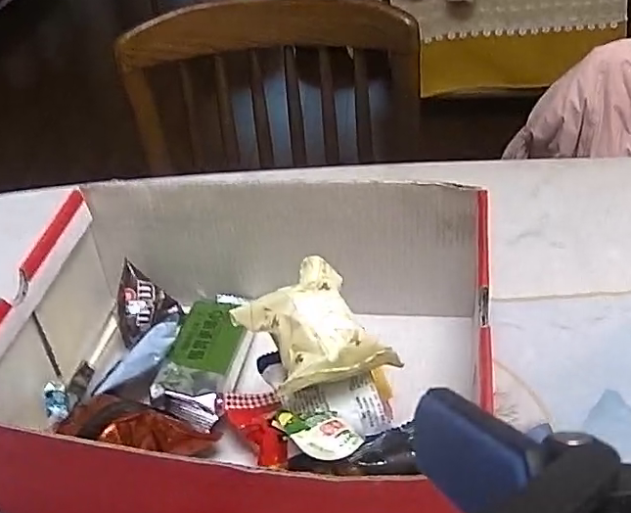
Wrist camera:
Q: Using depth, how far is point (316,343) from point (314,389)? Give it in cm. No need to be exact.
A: It comes to 4 cm.
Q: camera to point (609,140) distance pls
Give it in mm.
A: Depth: 828 mm.
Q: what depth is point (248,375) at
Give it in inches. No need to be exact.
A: 19 in, roughly.
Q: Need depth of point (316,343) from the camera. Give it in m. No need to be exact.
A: It's roughly 0.38 m from the lens.
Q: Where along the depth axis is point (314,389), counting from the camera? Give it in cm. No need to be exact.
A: Depth: 40 cm.
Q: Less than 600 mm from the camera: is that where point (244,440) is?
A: Yes
